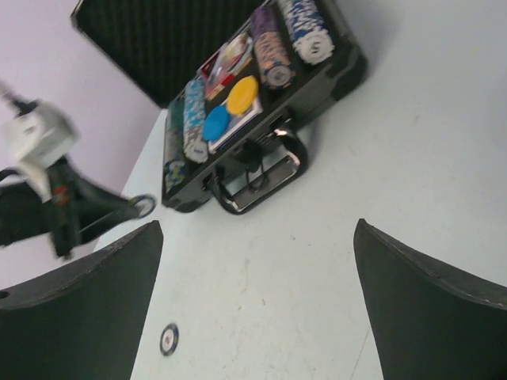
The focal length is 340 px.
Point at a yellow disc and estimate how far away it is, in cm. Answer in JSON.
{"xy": [242, 95], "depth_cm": 42.2}
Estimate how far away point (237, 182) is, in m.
0.46
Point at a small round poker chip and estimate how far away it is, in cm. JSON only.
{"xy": [169, 334], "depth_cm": 45.6}
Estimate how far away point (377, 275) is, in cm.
11.9
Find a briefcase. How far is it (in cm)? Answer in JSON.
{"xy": [246, 63], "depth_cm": 46.1}
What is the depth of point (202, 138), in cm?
47.1
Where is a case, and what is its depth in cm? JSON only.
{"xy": [160, 36], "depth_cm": 55.1}
